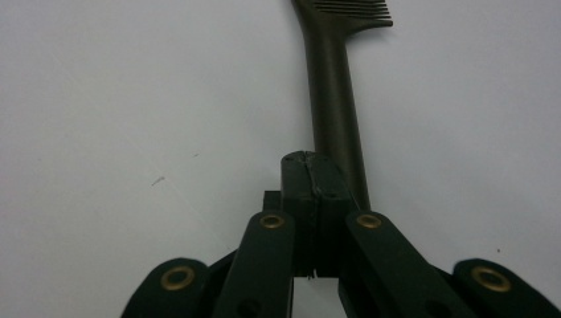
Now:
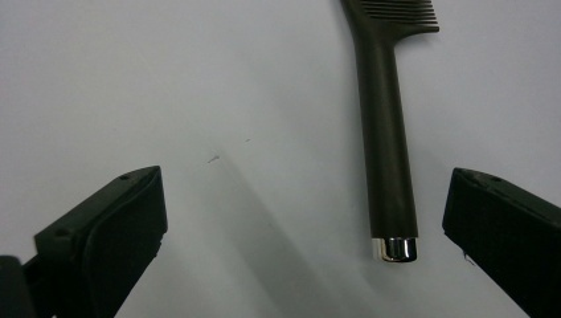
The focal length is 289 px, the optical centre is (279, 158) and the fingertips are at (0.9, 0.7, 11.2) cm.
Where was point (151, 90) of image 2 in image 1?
[82, 111]
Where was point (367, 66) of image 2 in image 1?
[318, 62]
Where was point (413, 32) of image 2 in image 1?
[366, 26]
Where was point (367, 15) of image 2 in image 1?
[317, 9]
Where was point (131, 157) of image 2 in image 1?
[59, 188]
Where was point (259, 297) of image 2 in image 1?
out of view
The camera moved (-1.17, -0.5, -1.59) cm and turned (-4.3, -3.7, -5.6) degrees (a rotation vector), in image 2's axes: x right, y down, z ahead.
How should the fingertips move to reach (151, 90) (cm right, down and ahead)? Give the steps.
In image 1: (82, 111)
Lens distortion: small
Without the rotation = (82, 111) rotated by (4.3, 3.7, 5.6) degrees = (111, 73)
Disparity in x = 111 - 151 = -40 px
Pixels from centre = 111 - 279 = -168 px
Depth = (focal length × move right - pixels from centre × move ahead) / disparity = (289 × (-1.17) - (-168) × (-1.59)) / (-40) = (-338.13 - 267.12) / (-40) = -605.25 / (-40) = 15.1 cm
Right of the camera = (x - centre x) × depth / focal length = (151 - 279) × 15.1 / 289 = -6.7 cm
Down from the camera = (y - centre y) × depth / focal length = (90 - 158) × 15.1 / 289 = -3.6 cm
Offset = (right, down, depth) - fingertips = (-6.7, -3.6, 15.1) - (0.9, 0.7, 11.2) = (-7.6, -4.3, 3.9) cm
Between the fingers? no
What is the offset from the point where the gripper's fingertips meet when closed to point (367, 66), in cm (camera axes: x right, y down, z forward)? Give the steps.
In image 1: (318, 62)
Lens distortion: small
Without the rotation = (318, 62) rotated by (4.3, 3.7, 5.6) degrees = (349, 41)
Disparity in y = 41 - 66 = -25 px
Pixels from centre = 41 - 158 = -117 px
Depth = (focal length × move down - pixels from centre × move ahead) / disparity = (289 × (-0.5) - (-117) × (-1.59)) / (-25) = (-144.5 - 186.03) / (-25) = -330.53 / (-25) = 13.2 cm
Right of the camera = (x - centre x) × depth / focal length = (367 - 279) × 13.2 / 289 = 4.0 cm
Down from the camera = (y - centre y) × depth / focal length = (66 - 158) × 13.2 / 289 = -4.2 cm
Offset = (right, down, depth) - fingertips = (4.0, -4.2, 13.2) - (0.9, 0.7, 11.2) = (3.1, -4.9, 2.0) cm
Between the fingers? no
